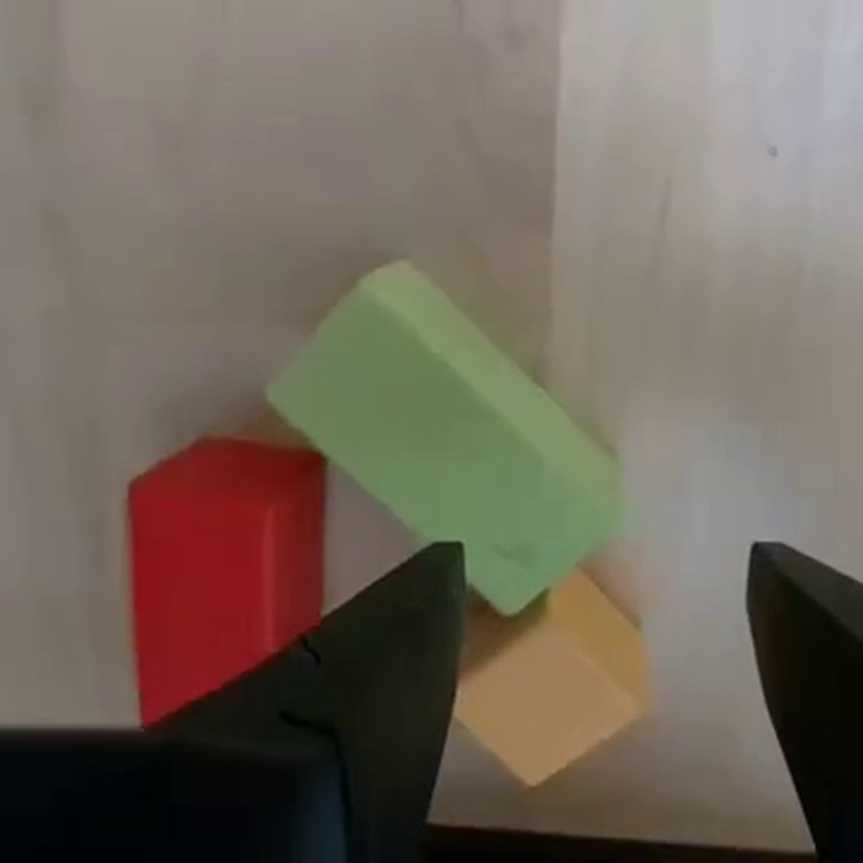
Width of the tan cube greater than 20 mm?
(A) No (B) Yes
B
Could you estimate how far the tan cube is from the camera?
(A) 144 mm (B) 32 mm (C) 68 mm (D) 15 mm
A
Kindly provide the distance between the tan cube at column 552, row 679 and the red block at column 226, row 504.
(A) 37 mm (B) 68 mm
B
